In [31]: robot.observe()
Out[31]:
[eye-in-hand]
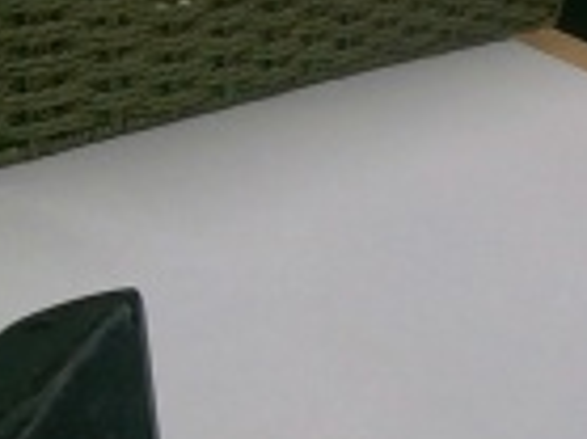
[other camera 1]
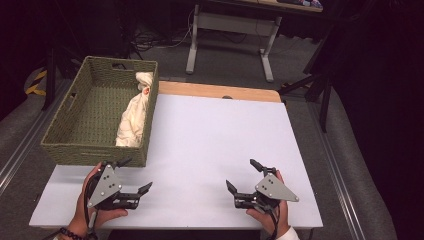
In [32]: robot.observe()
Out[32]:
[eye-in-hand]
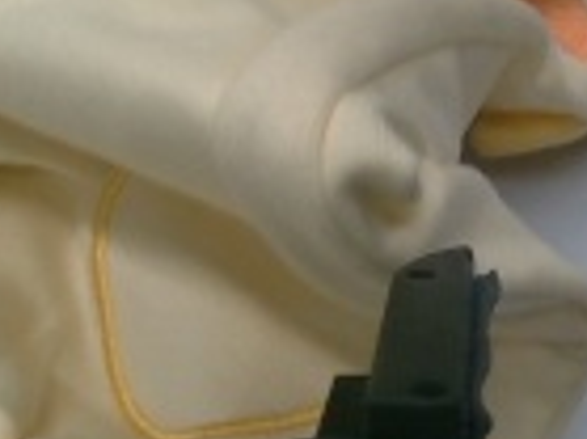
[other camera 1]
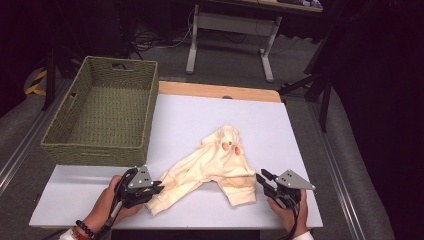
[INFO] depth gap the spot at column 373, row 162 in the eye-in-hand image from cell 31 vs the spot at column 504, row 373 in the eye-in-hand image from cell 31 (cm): 11.2
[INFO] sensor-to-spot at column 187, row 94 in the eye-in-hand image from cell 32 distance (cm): 13.0
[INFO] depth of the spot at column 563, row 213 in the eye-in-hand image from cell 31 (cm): 36.7
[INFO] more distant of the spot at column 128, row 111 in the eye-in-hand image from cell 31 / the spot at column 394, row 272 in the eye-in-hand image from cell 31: spot at column 128, row 111 in the eye-in-hand image from cell 31
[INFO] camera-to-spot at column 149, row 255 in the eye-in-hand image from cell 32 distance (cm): 17.2
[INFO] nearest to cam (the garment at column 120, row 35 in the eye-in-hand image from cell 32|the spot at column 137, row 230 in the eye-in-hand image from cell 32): garment at column 120, row 35 in the eye-in-hand image from cell 32
